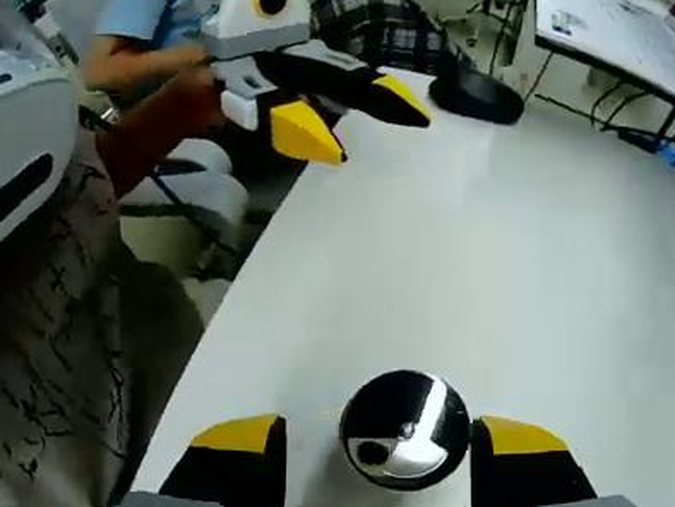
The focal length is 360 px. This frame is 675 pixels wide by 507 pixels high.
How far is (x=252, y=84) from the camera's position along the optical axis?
8.37 inches

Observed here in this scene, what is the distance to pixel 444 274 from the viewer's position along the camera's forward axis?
245 mm

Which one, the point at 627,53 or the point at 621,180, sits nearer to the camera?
the point at 627,53

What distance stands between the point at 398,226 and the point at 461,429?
0.18 metres

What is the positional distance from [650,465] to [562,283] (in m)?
0.16

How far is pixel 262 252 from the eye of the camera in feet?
0.87

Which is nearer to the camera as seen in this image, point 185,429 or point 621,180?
point 185,429

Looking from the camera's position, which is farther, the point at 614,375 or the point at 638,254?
the point at 638,254

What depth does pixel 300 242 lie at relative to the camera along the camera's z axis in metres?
0.27

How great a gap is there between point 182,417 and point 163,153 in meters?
0.24

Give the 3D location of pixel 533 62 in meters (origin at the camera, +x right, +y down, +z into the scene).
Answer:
(1.006, -1.028, 1.510)

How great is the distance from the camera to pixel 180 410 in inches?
8.02

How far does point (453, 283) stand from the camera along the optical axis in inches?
9.48

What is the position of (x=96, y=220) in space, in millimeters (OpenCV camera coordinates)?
(-169, -23, 211)

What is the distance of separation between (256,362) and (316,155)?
0.433 ft

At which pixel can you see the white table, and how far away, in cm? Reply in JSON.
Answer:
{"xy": [521, 242], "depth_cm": 25.6}

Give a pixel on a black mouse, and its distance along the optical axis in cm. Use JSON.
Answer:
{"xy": [480, 98], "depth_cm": 33.0}

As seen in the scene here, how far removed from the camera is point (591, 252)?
0.24 meters

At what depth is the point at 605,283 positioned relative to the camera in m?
0.23
